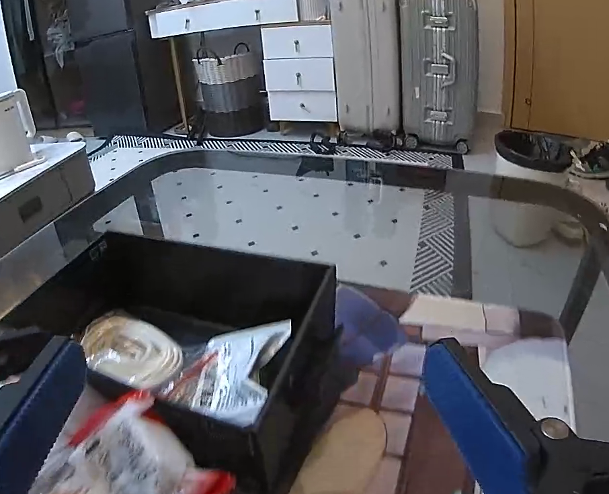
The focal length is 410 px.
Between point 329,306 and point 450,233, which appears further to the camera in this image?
point 450,233

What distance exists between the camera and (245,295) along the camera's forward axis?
27.5cm

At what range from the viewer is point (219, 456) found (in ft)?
0.578

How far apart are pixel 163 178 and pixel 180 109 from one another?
198.2cm

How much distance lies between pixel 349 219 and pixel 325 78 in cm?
155.7

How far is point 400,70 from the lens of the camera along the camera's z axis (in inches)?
67.23

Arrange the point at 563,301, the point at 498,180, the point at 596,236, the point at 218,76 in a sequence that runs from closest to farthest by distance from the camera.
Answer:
1. the point at 563,301
2. the point at 596,236
3. the point at 498,180
4. the point at 218,76

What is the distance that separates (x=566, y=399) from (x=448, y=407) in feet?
0.664

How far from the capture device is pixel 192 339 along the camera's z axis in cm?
28.9

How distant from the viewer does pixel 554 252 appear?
14.94 inches

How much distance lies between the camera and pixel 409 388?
0.252 meters

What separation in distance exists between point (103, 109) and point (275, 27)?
123.4 centimetres

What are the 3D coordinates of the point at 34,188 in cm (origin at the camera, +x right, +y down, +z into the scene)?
(-70.1, -14.7, 90.4)

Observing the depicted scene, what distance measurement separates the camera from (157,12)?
1.832 m

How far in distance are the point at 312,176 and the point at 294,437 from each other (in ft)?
1.346

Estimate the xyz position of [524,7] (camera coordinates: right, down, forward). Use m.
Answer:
(1.215, -1.231, 1.691)

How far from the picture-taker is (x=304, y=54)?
1.783 m

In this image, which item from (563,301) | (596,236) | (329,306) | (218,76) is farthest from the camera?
(218,76)

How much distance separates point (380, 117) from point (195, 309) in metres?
1.728

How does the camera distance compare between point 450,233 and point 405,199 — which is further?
point 405,199

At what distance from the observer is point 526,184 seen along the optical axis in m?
0.522

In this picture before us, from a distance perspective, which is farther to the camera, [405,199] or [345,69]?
[345,69]

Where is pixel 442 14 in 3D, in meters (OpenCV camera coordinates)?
(0.604, -0.952, 1.457)
